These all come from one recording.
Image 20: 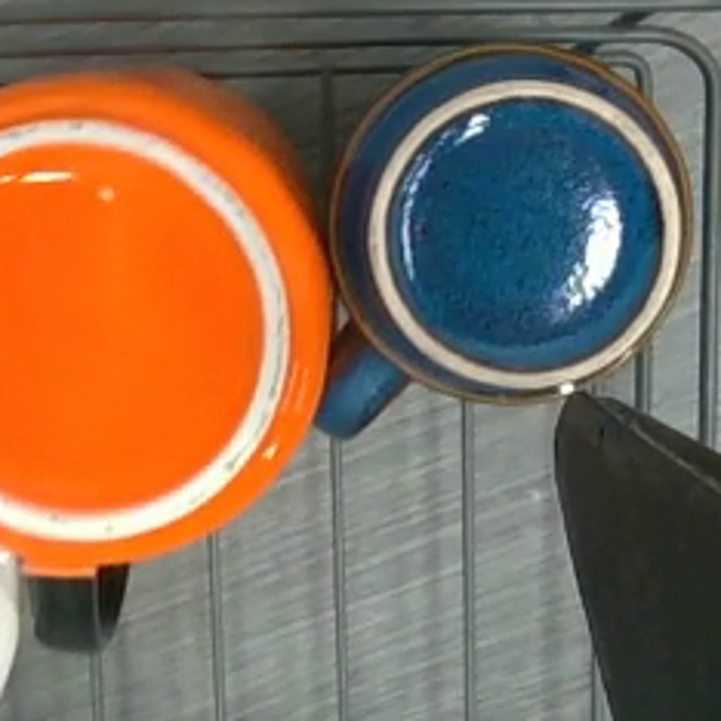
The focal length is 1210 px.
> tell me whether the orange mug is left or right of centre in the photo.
left
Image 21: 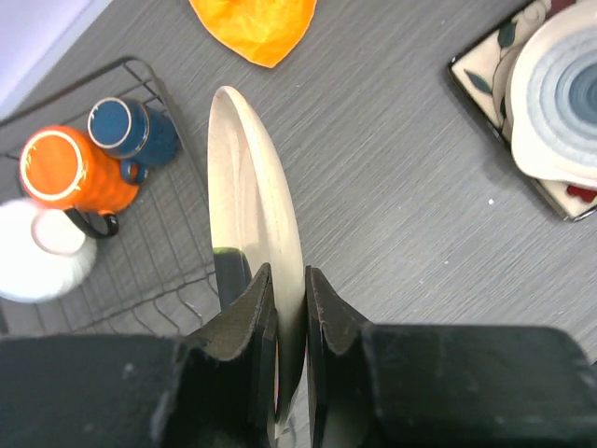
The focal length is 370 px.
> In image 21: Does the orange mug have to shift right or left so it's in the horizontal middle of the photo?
right
